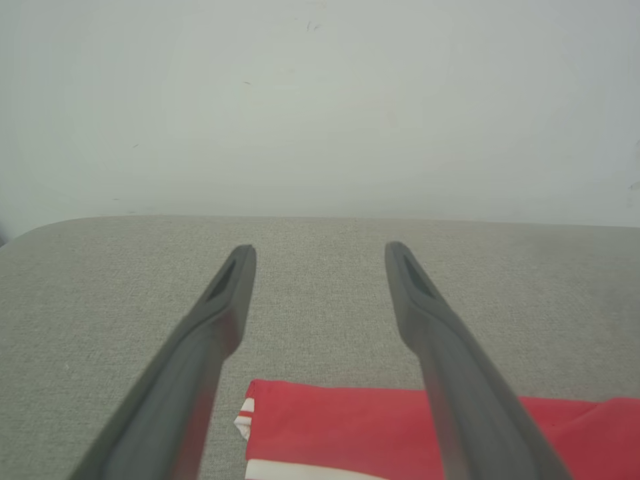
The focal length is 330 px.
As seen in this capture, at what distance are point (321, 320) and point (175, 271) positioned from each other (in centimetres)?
17.3

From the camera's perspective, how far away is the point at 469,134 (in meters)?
0.615

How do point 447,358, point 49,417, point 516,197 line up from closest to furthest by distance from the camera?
point 447,358 → point 49,417 → point 516,197

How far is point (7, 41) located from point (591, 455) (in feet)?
2.918

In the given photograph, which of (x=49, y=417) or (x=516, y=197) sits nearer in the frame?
(x=49, y=417)

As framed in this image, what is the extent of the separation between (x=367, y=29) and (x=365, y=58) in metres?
0.044

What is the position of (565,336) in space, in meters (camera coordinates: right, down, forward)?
(0.237, 0.094, 0.302)

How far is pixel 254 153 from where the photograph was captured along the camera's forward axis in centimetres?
62.3

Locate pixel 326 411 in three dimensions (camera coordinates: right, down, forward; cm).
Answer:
(0.4, 11.7, 22.6)

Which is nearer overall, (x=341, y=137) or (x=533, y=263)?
(x=533, y=263)

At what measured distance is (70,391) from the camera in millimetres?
245

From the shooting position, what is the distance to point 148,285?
1.133 feet

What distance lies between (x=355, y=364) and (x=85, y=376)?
0.209 metres

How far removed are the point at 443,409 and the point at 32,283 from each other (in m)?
0.435

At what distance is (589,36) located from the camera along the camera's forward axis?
526mm

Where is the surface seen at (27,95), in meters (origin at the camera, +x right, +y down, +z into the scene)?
(-0.510, -0.252, 0.559)

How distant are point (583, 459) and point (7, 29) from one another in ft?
2.897

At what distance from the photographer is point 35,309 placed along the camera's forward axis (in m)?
0.314

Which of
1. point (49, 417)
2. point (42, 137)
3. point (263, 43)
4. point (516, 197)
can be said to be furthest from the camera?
point (516, 197)

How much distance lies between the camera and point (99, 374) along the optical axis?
25.7 cm

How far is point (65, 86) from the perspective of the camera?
0.553 m

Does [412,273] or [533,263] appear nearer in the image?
[412,273]

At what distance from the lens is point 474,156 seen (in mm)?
639
